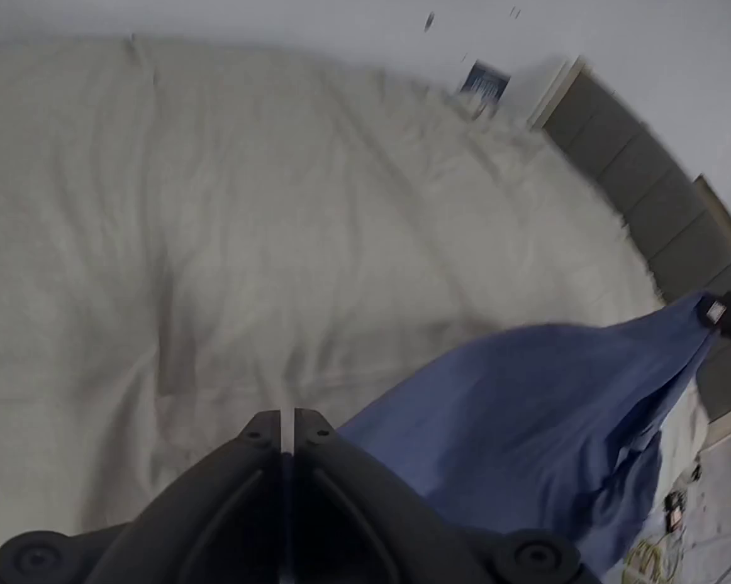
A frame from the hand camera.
### Pixel (216, 424) and pixel (425, 270): which one is nearer to the camera? Format: JSON
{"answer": "pixel (216, 424)"}

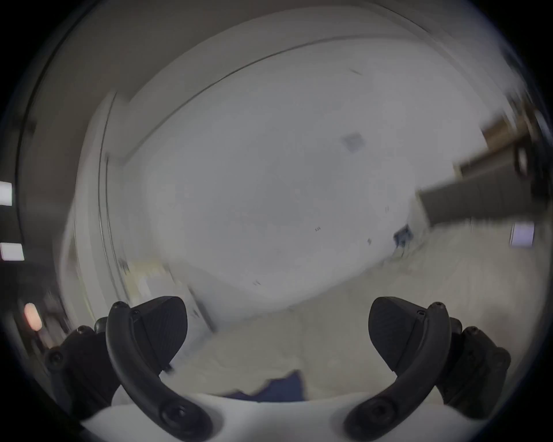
### Pixel (187, 200) and pixel (375, 184): which one is nearer to the camera? Format: JSON
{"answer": "pixel (375, 184)"}

